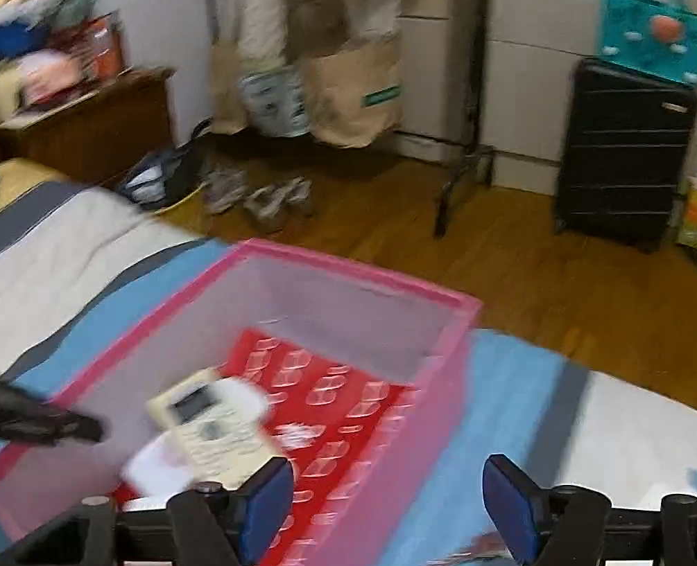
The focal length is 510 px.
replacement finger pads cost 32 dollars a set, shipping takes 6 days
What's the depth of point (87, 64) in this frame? 109.8 cm
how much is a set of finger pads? 32 dollars
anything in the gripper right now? Nothing, it looks empty.
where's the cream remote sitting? It's inside the pink-rimmed box.
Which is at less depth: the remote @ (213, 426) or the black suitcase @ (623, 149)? the remote
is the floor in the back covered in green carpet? No, the floor is brown and looks like wood.
